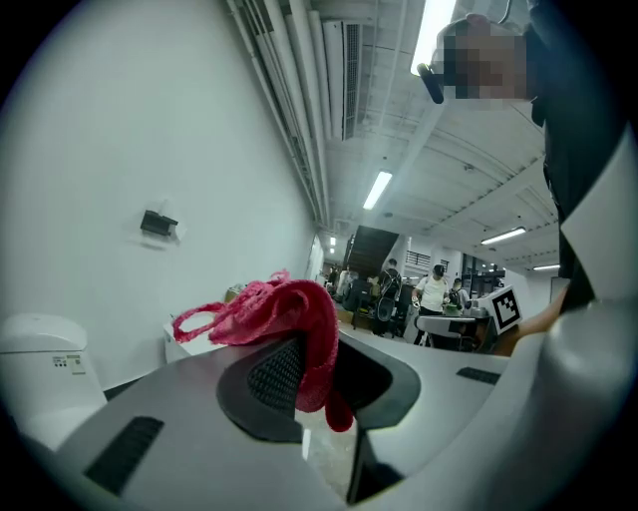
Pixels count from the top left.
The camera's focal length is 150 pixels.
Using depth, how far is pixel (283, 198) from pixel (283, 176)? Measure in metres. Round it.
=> 0.3
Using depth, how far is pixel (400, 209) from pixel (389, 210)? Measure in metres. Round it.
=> 0.3
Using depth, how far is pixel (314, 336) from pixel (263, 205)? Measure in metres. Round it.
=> 1.8
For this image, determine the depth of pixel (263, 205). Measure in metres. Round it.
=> 1.6
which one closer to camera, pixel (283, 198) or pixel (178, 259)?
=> pixel (178, 259)
